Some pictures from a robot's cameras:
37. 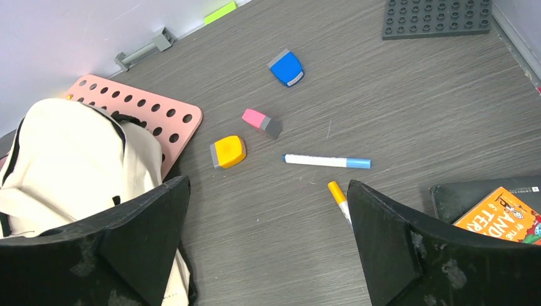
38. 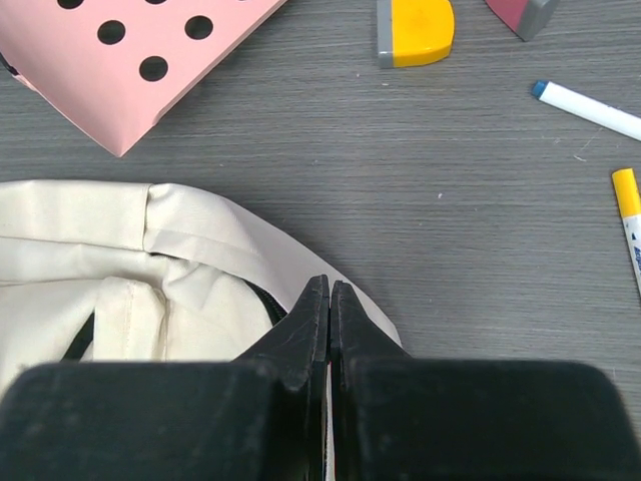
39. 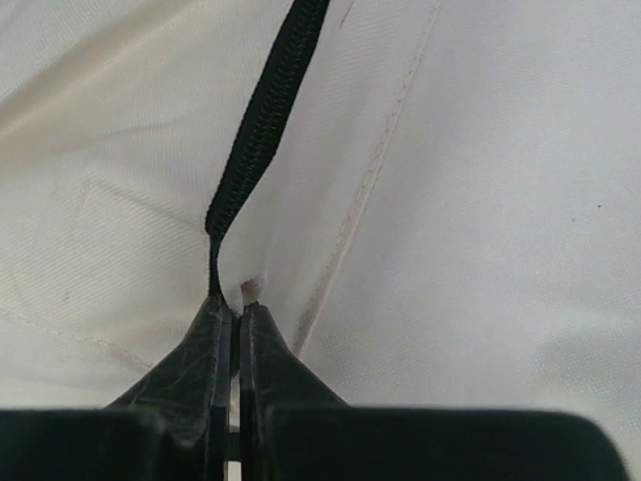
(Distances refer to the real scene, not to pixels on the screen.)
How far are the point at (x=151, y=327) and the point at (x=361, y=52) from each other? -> About 114 mm
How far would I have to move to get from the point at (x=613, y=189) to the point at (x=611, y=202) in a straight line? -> About 4 mm
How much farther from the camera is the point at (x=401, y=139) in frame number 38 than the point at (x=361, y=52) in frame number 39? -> 122 mm
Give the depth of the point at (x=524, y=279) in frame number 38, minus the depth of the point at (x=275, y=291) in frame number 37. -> -76 mm
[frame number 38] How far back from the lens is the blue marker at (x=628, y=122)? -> About 272 mm
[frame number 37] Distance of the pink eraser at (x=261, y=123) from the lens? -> About 394 mm
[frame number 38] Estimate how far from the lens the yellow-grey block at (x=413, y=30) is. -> About 292 mm
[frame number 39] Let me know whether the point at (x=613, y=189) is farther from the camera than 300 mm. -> No
